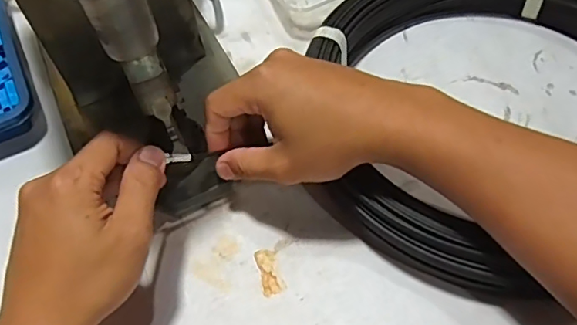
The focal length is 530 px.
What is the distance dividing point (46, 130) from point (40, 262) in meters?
0.21

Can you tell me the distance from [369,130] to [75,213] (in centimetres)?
17.3

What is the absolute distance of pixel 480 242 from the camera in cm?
32.5

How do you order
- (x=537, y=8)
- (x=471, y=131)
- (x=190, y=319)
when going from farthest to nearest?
(x=537, y=8), (x=190, y=319), (x=471, y=131)

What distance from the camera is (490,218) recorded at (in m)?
0.30

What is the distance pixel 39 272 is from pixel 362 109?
199mm

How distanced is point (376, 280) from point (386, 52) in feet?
0.71

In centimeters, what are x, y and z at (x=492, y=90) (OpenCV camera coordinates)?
(17.6, -6.3, 45.3)

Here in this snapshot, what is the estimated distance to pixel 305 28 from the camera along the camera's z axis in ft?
1.65

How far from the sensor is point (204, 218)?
407 millimetres

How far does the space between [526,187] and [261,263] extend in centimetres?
18.5

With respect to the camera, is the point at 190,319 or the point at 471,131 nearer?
the point at 471,131

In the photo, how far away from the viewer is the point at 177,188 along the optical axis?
40.3cm

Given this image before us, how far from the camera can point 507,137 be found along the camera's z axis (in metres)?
0.30

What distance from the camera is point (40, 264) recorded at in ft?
0.93

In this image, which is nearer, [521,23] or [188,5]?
[188,5]

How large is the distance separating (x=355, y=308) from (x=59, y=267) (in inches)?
7.36

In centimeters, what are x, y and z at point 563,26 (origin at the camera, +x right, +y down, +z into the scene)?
(24.6, -12.3, 46.7)

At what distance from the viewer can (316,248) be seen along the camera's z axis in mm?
386

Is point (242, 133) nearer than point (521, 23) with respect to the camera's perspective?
Yes

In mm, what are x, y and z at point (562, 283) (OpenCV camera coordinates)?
(142, 62, 284)

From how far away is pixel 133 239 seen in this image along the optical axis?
306 mm

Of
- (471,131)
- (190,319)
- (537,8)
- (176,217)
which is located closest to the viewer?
(471,131)
